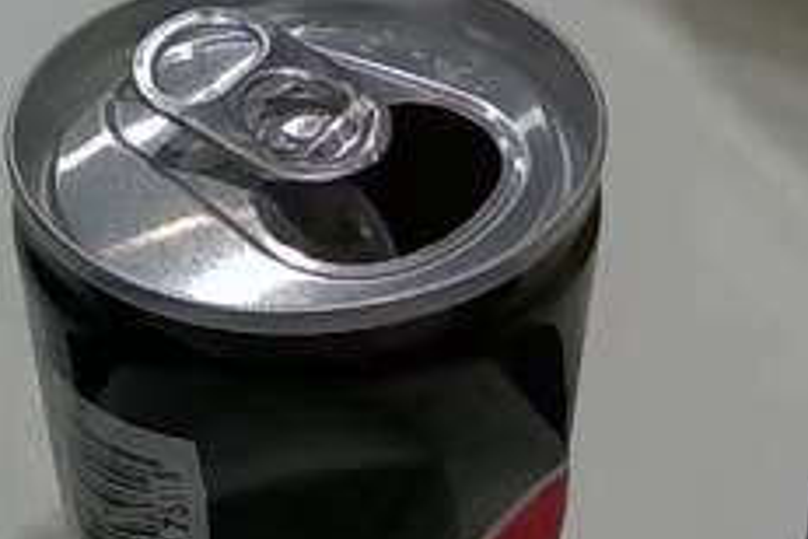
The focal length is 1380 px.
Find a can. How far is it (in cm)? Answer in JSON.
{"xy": [306, 330], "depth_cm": 10.0}
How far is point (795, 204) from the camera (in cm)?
26.5
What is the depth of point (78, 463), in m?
0.119
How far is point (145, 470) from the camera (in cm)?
11.2
